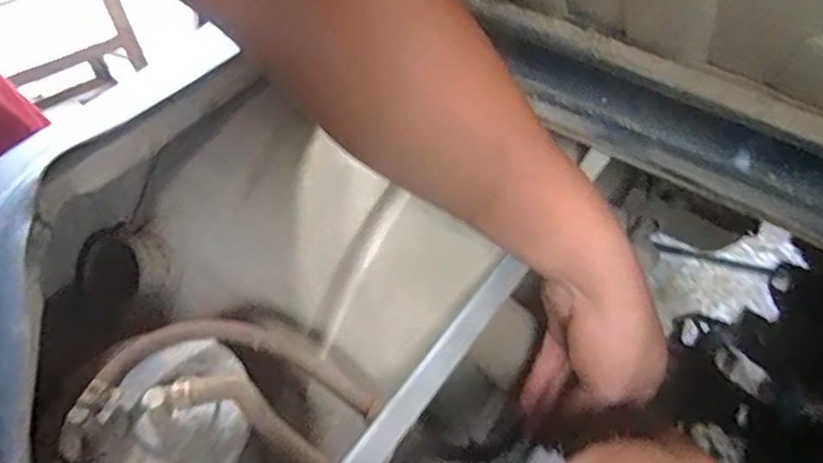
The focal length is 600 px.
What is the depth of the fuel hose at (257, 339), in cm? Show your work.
Opposite edges: (91, 381), (378, 401)
True span ~ 16.8 cm
Span in pixels = sqrt((378 - 91)**2 + (401 - 381)**2) = 288 px
Depth = focal length * true span / span in pixels = 600 * 16.8 / 288 = 35.0 cm
